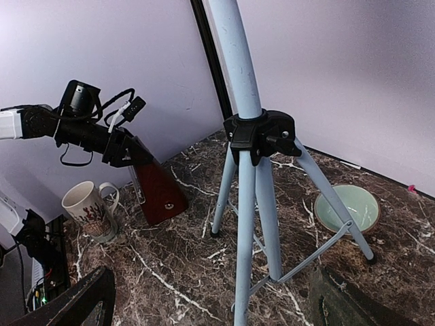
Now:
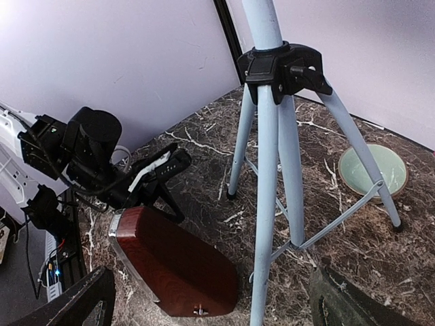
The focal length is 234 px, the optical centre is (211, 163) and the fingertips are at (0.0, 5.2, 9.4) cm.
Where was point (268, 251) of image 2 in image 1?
[247, 284]
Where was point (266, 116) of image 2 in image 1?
[245, 175]
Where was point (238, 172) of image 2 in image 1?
[221, 213]
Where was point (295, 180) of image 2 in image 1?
[271, 224]
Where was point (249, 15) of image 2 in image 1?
[235, 89]
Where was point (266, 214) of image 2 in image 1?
[244, 254]
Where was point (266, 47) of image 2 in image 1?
[247, 117]
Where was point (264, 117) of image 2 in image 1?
[244, 176]
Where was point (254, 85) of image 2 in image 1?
[236, 150]
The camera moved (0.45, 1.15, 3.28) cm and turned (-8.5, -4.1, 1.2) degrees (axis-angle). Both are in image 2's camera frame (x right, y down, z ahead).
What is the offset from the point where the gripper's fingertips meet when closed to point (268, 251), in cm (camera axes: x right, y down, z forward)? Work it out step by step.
In image 1: (247, 284)
Lens distortion: too large to triangulate
Depth ≈ 16.4 cm
Right of the camera ≈ 4.3 cm
Down from the camera ≈ 6.6 cm
Offset = (right, down, depth) - fingertips = (4.3, 6.6, 16.4) - (0.0, 5.2, 9.4) = (4.3, 1.4, 7.0) cm
Between the fingers? no
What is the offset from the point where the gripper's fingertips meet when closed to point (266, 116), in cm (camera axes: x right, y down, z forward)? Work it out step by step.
In image 1: (245, 175)
Lens distortion: too large to triangulate
Depth ≈ 13.7 cm
Right of the camera ≈ 3.4 cm
Down from the camera ≈ -2.9 cm
Offset = (right, down, depth) - fingertips = (3.4, -2.9, 13.7) - (0.0, 5.2, 9.4) = (3.4, -8.1, 4.3) cm
Between the fingers? no
